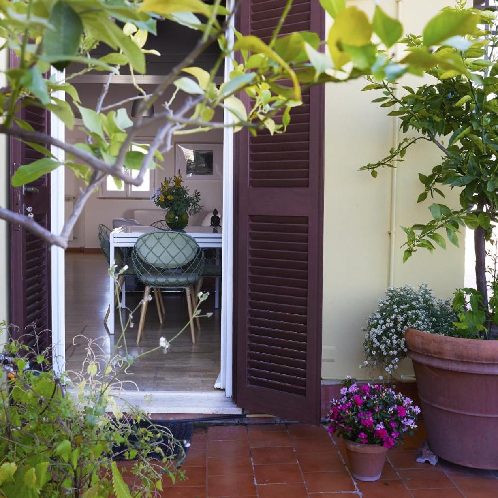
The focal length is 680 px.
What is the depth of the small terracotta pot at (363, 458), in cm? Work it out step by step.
Endpoints: (345, 450), (388, 450)
Physical size ~ 19.4 cm
Apparent size = 388 - 345 = 43 px
Distance from the camera = focal length * physical size / apparent size = 680 * 19.4 / 43 = 306.8 cm
